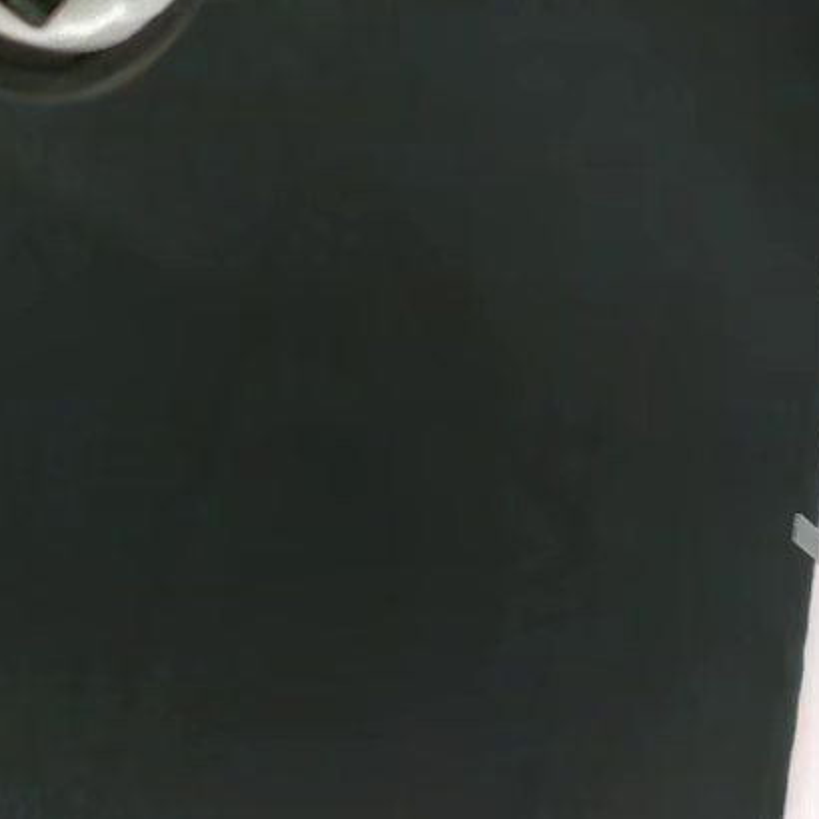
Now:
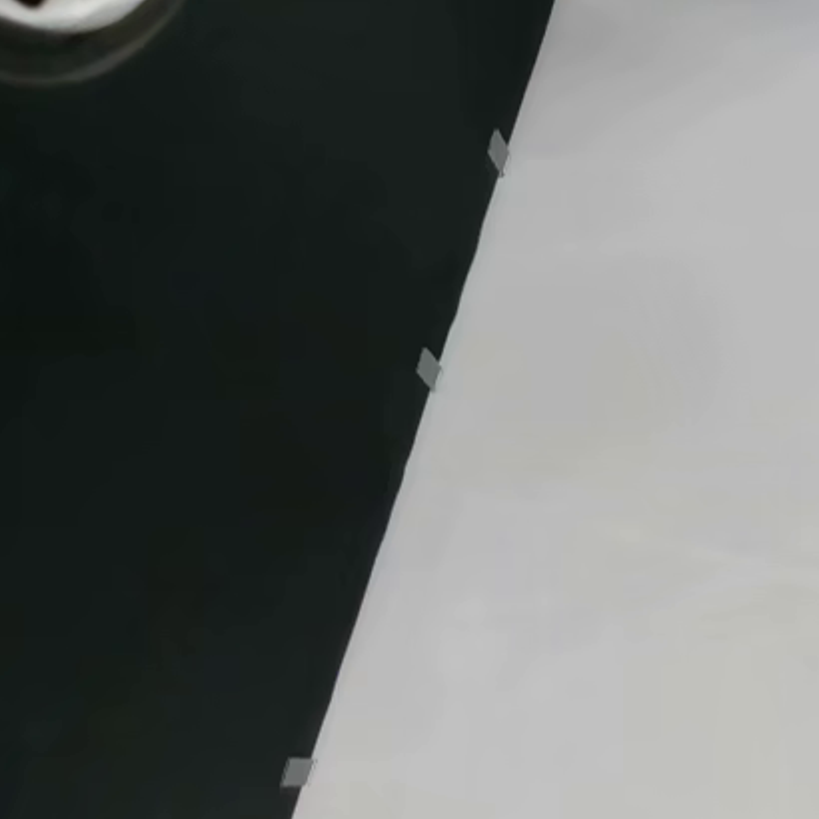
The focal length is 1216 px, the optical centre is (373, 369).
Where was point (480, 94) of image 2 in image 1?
[801, 233]
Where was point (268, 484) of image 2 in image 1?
[635, 679]
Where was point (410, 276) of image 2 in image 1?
[760, 435]
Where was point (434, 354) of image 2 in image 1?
[810, 520]
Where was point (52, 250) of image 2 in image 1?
[345, 438]
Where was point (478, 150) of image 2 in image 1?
[813, 292]
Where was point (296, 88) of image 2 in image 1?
[583, 250]
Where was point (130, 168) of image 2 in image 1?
[415, 348]
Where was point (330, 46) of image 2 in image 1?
[613, 204]
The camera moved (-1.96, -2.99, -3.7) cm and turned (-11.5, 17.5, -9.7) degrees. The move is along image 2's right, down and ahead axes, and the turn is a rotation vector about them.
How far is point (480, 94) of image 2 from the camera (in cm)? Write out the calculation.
In image 1: (801, 233)
Lens distortion: small
Corrected for the turn = (801, 233) rotated by (11.5, -17.5, 9.7) degrees = (459, 35)
Shift in y = 35 - 94 = -59 px
Pixels from centre = 35 - 369 = -334 px
Depth = (focal length * move down - pixels from centre * move ahead) / shift = (1216 * (-2.99) - (-334) * (-3.7)) / (-59) = (-3635.84 - 1235.8) / (-59) = -4871.64 / (-59) = 82.6 cm
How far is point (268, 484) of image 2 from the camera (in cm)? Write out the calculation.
In image 1: (635, 679)
Lens distortion: small
Corrected for the turn = (635, 679) rotated by (11.5, -17.5, 9.7) degrees = (224, 432)
Shift in y = 432 - 484 = -52 px
Pixels from centre = 432 - 369 = 63 px
Depth = (focal length * move down - pixels from centre * move ahead) / shift = (1216 * (-2.99) - 63 * (-3.7)) / (-52) = (-3635.84 - (-233.1)) / (-52) = -3402.74 / (-52) = 65.4 cm
